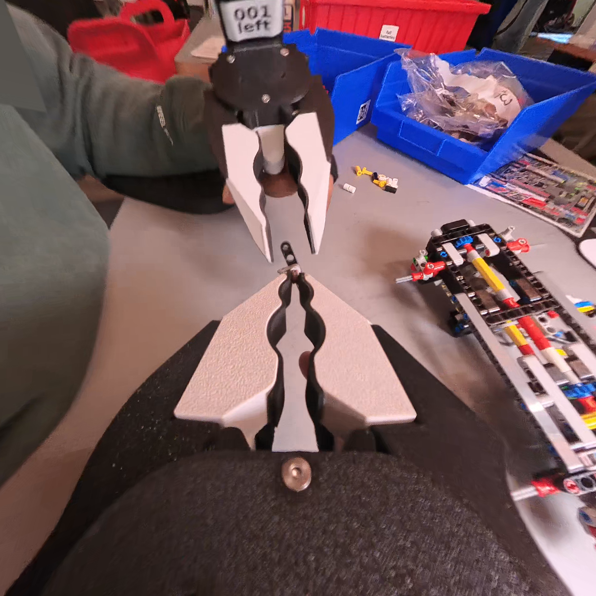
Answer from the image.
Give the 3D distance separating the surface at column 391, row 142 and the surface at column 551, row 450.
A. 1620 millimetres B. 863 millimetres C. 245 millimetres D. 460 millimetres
D
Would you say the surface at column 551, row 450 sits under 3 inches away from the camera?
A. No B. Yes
A
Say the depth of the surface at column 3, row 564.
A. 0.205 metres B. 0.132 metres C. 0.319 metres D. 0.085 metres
B
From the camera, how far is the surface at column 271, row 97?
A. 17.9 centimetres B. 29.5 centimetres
A
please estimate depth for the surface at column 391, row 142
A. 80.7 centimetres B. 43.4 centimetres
B
